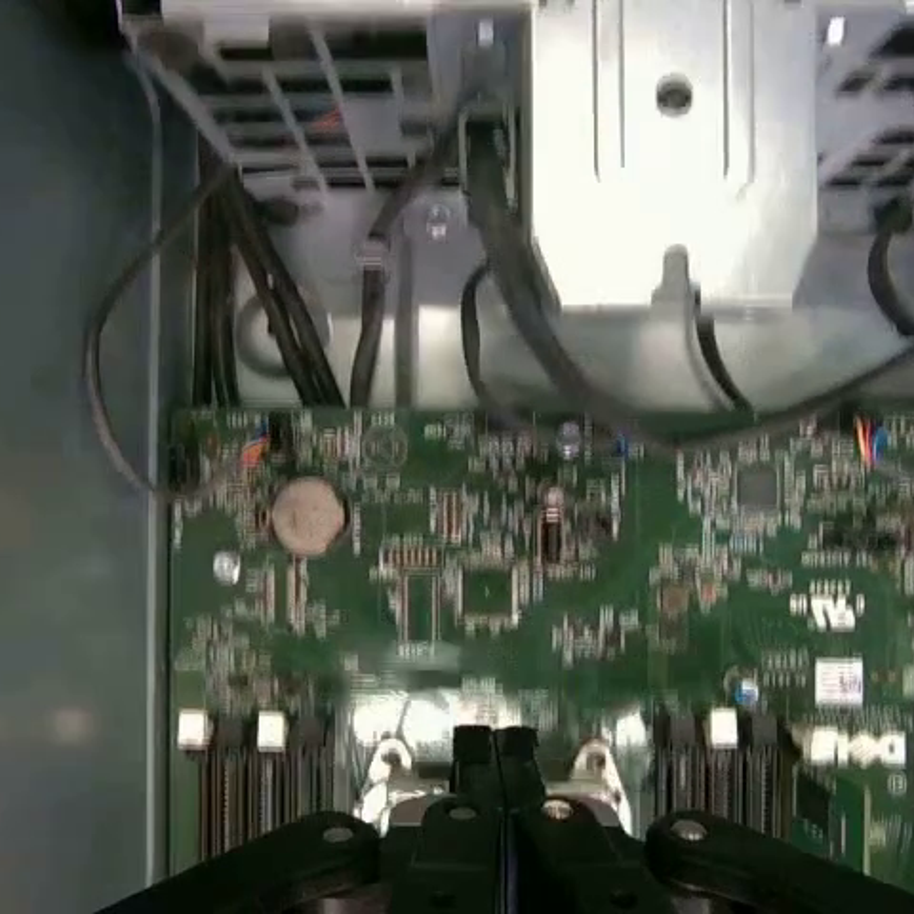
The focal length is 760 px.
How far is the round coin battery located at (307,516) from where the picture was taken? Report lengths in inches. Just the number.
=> 8.0
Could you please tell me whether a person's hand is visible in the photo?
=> No, there is no person's hand in view.
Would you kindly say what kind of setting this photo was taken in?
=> It was taken looking into the open metal case of a computer or server.
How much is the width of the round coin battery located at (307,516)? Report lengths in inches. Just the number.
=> 0.8
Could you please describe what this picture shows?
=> A black two-fingered gripper is held over the inside of an open computer or server, with a green circuit board, dark cables and silver metal structures in view.
